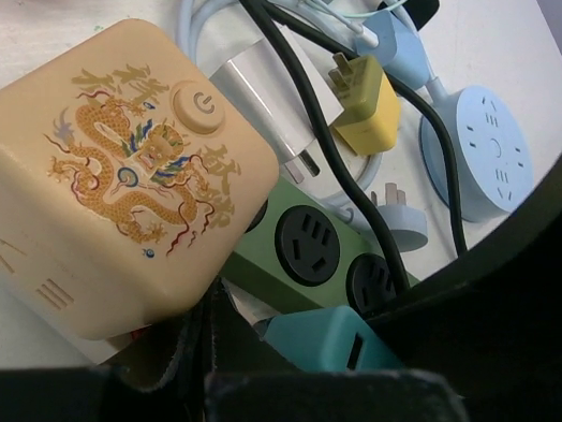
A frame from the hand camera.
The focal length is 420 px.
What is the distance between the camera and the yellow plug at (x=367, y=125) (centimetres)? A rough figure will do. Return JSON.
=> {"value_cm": 25}
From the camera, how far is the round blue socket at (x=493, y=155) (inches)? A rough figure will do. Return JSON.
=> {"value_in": 12}
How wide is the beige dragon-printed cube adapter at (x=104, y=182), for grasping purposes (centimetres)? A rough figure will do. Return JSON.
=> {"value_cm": 7}
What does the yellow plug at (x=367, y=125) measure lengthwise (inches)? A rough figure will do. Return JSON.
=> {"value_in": 2}
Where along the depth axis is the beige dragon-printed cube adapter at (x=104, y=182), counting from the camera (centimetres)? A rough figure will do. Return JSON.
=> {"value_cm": 8}
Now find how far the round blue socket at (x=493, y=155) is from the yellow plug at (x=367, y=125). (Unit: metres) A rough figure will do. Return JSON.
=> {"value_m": 0.14}
